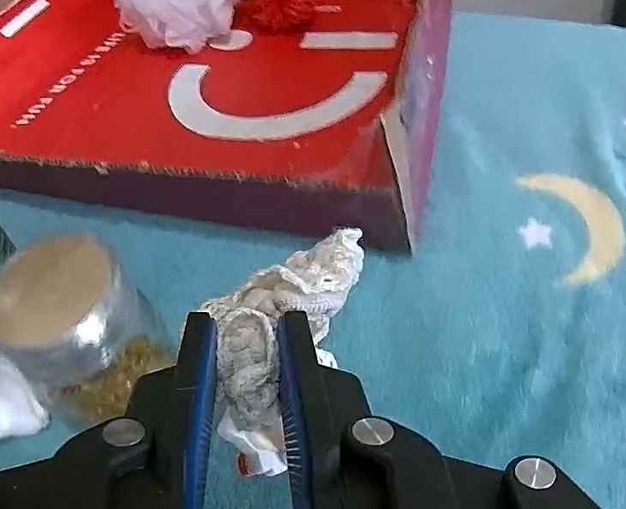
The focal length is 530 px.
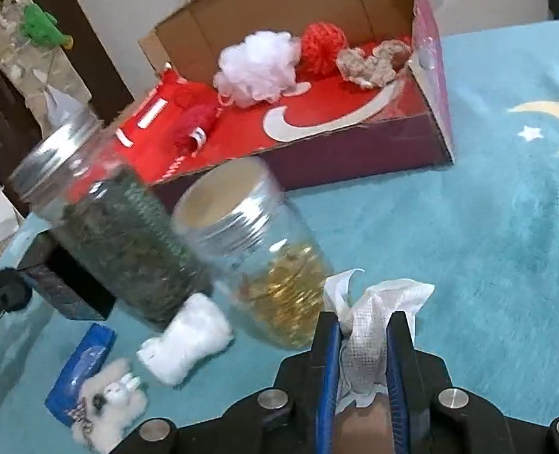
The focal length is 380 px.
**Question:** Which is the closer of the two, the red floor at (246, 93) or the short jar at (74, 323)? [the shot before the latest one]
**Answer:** the short jar

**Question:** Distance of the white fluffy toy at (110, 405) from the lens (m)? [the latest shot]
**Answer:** 0.179m

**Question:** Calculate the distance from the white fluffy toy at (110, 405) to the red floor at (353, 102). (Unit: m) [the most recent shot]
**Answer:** 0.288m

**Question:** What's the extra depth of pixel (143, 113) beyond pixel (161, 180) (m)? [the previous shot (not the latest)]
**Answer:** 0.097m

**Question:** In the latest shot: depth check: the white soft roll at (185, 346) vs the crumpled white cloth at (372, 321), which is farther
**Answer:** the white soft roll

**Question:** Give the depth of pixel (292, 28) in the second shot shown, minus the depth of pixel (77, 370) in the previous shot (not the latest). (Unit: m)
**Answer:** 0.307m

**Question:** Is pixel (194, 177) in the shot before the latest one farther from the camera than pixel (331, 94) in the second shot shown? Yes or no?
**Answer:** no

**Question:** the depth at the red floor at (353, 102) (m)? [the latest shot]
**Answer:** 0.313m

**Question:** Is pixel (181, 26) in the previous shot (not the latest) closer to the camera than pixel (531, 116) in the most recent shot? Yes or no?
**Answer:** no

